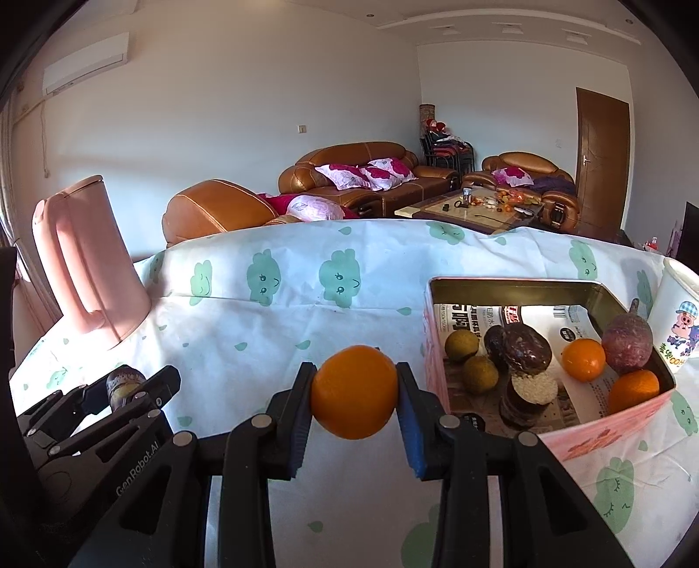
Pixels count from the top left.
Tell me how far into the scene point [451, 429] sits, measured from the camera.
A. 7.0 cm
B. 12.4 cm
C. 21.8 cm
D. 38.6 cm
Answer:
A
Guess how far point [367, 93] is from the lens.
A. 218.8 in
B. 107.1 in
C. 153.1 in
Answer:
B
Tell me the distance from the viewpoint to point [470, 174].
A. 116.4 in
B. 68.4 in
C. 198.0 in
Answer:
A
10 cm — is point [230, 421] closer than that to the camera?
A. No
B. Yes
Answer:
A
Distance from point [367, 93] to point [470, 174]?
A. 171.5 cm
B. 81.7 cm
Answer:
A
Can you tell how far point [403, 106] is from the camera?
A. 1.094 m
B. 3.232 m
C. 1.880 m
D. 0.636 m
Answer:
B
